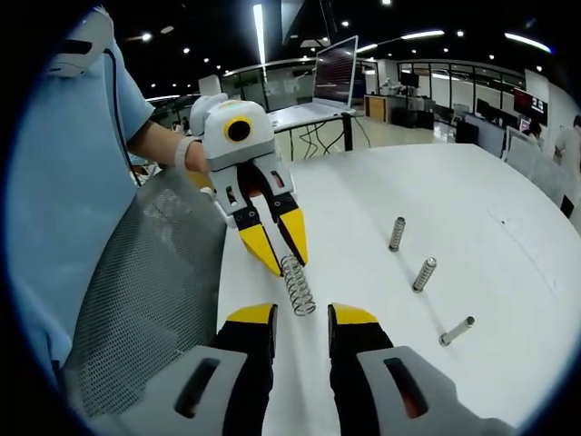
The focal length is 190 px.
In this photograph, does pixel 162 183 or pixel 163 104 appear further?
pixel 163 104

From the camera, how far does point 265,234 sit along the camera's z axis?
0.522ft

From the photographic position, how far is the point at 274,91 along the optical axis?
4.788 m

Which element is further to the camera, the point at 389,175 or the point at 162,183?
the point at 389,175

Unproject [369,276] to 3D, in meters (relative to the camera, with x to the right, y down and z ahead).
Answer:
(0.096, 0.073, 0.241)

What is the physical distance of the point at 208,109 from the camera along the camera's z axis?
0.160 m

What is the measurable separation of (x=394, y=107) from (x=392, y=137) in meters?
1.445

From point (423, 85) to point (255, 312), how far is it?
630.4 centimetres

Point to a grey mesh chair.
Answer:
(145, 282)

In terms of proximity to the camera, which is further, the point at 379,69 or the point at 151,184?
the point at 379,69

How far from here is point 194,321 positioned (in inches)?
8.62

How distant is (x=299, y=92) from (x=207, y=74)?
3.029m

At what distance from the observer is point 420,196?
14.25 inches

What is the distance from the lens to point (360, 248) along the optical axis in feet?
0.924

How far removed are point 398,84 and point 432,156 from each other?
16.383ft

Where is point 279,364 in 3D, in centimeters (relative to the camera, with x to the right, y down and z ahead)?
(-2.1, 15.5, 16.8)

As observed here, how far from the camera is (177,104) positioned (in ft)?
13.828

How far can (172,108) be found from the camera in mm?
4194
